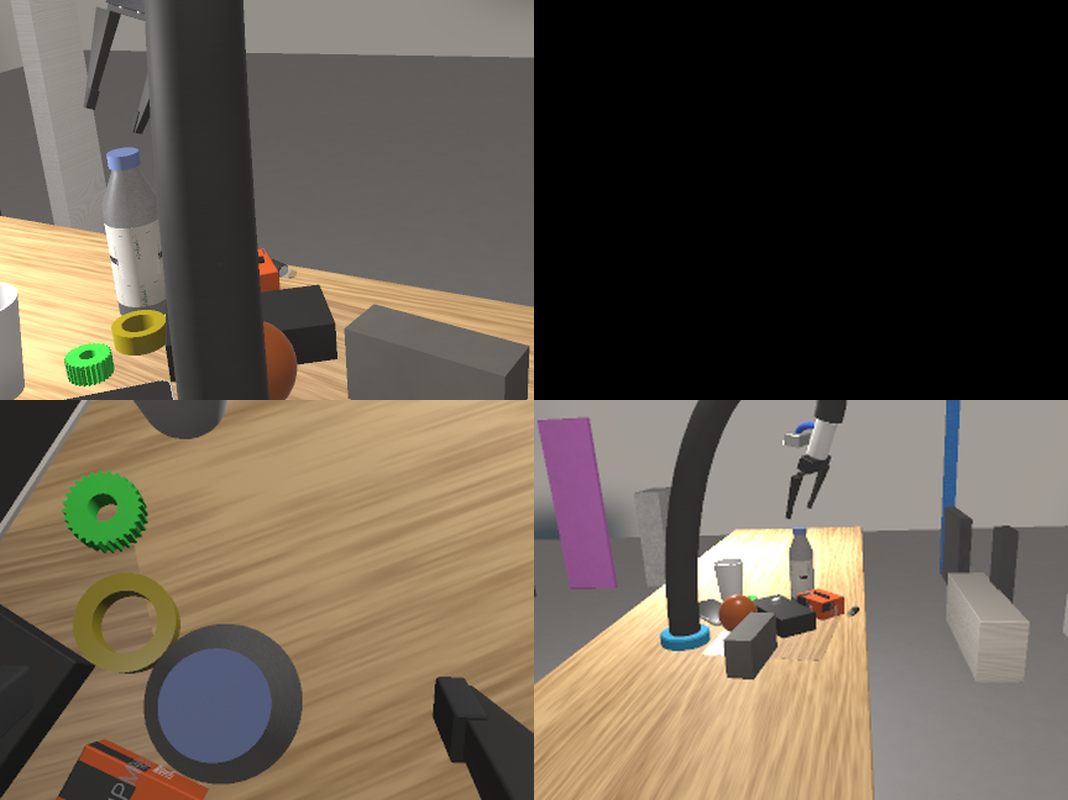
Compute the norm of the vector from the gear located at 98,498 to the bottle located at 223,704. (Unit: cm) Tell me briefly.
Somewhere around 19.9cm.
Is the distance from the camera to the bottle located at 223,704 smaller than the distance from the camera to the surface at 483,409? Reply YES or NO.
YES
is the surface at 282,720 nearer to camera compared to the gear located at 98,498
Reply YES or NO.
YES
Measure the straight-line distance from the surface at 250,665 to the surface at 16,560. (Unit: cm) Answer in a sentence.
I'd say 21.8cm.
Can you tell how far the surface at 250,665 is from the camera? (Unit: cm) Tell me briefly.
Close to 16.7cm.
which of the surface at 20,632 and the surface at 515,566 does the camera see from farther away
Answer in a sentence.
The surface at 515,566 is further away.
Along the viewing direction, how far away is the surface at 16,560? (Unit: cm) Tell me briefly.
Estimated at 33.8cm.
what is distance of the surface at 494,665 to the camera
(Unit: cm) Tell me briefly.
About 33.4cm from the camera.
